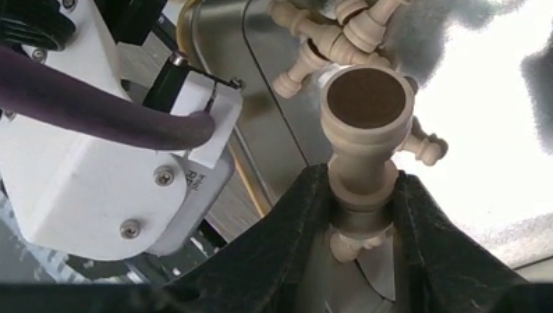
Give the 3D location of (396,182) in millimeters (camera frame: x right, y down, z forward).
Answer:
(27, 6, 131)

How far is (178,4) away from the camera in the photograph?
323 mm

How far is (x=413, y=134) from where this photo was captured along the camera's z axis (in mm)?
282

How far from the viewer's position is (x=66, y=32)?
0.597 ft

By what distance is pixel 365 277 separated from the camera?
1.062 feet

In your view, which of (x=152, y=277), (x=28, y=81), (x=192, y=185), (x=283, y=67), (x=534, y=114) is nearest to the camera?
(x=28, y=81)

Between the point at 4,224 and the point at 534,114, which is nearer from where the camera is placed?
the point at 534,114

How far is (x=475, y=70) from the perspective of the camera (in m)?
0.266

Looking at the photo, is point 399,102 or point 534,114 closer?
point 399,102

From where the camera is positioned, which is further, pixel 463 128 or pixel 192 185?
pixel 463 128

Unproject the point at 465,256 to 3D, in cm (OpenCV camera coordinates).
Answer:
(2.9, 1.5, 8.9)

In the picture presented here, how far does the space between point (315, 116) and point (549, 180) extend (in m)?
0.122

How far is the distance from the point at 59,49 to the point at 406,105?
0.113m

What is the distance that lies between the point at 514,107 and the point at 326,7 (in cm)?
10.4

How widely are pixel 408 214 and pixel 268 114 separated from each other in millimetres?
215

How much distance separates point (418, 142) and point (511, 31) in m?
0.068

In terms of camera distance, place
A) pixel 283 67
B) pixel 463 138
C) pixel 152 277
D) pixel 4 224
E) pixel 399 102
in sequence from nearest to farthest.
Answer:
pixel 399 102
pixel 463 138
pixel 283 67
pixel 152 277
pixel 4 224

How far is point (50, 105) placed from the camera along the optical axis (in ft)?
0.301

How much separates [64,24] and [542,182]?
0.676 feet

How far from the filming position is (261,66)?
32.6 cm

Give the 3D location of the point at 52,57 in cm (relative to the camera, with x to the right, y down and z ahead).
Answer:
(-6.5, -2.9, 18.7)

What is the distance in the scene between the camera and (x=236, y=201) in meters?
0.366

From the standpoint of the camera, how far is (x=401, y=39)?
0.920 feet
